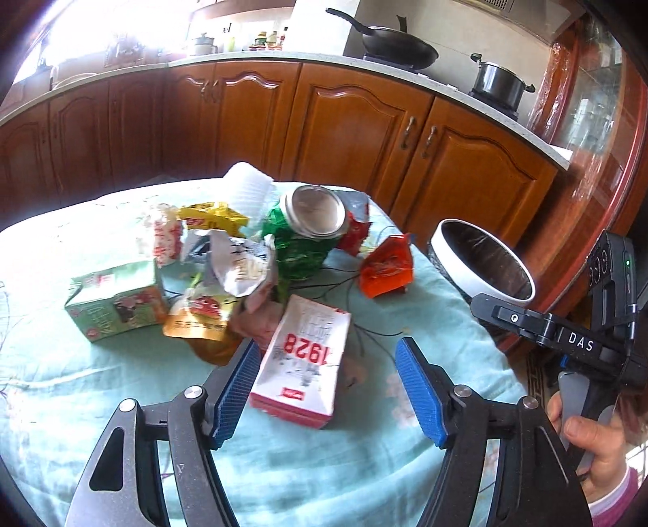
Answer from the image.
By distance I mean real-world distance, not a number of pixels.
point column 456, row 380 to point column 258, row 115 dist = 102.9 centimeters.
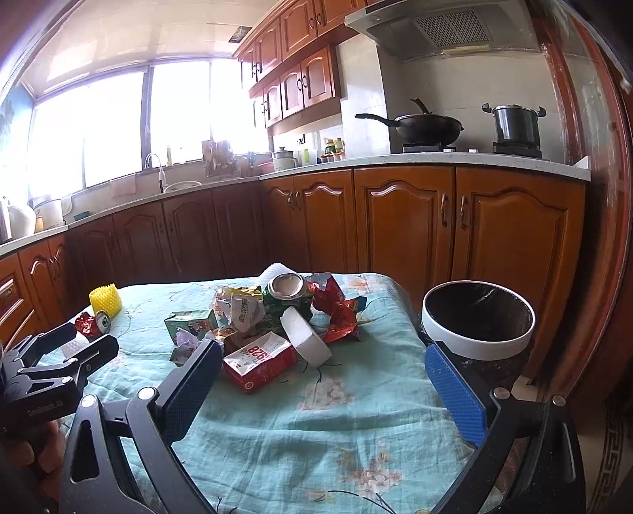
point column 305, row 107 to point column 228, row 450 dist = 182.7 centimeters.
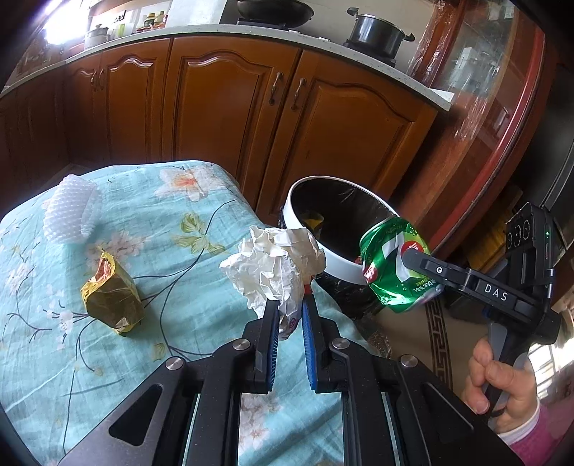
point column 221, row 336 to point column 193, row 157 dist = 78.2 centimeters.
